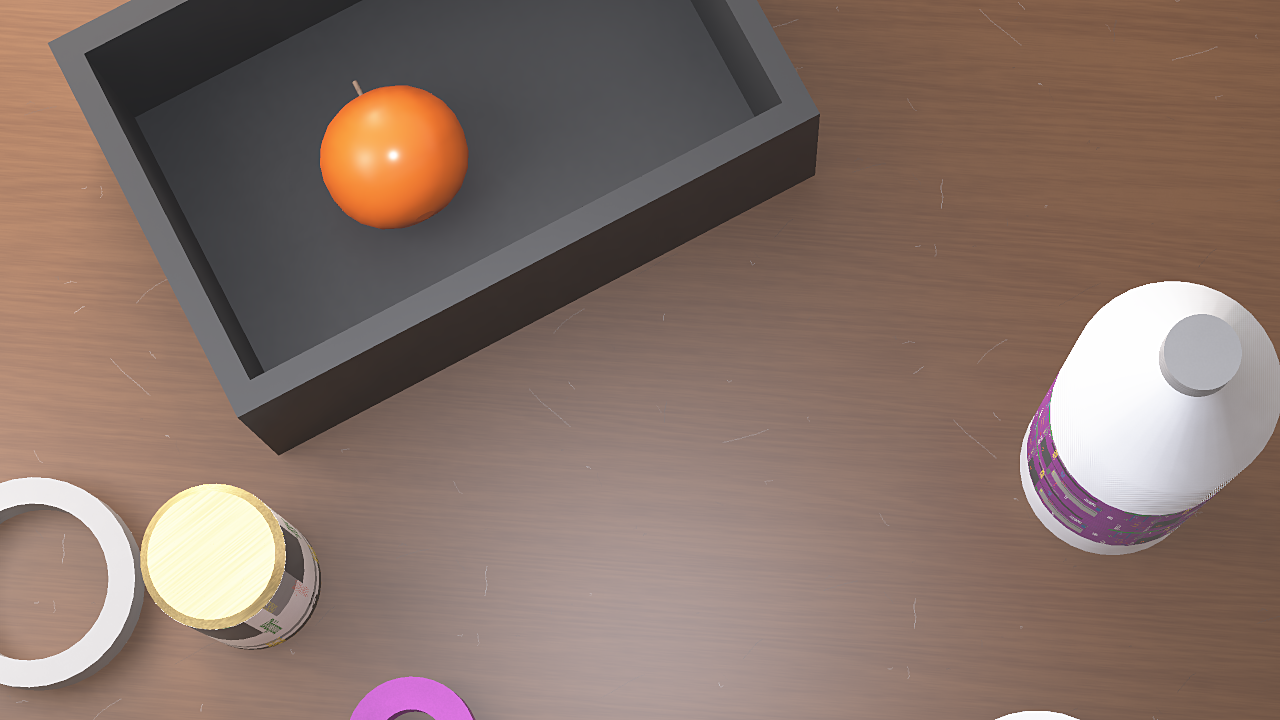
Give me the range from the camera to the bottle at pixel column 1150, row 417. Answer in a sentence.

It's roughly 1.21 metres from the lens.

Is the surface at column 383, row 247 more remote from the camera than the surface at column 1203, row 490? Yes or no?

Yes.

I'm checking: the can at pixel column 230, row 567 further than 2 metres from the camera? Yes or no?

No.

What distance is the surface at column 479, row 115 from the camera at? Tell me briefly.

Roughly 1.52 metres from the viewpoint.

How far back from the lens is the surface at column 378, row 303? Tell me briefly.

1.50 metres from the camera.

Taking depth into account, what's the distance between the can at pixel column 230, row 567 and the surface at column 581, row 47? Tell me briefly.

Close to 0.33 metres.

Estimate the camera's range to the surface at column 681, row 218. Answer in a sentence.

It's roughly 1.45 metres from the lens.

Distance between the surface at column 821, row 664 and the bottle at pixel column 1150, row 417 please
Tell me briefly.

About 0.31 metres, straight-line.

